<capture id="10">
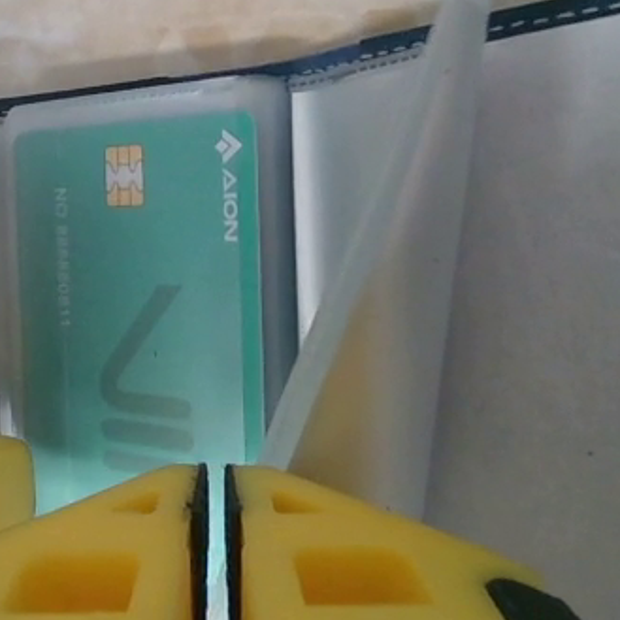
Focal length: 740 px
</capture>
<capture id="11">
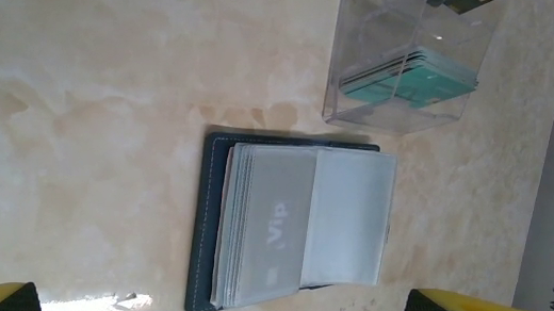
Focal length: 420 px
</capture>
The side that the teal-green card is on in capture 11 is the right.
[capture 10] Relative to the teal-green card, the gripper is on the right.
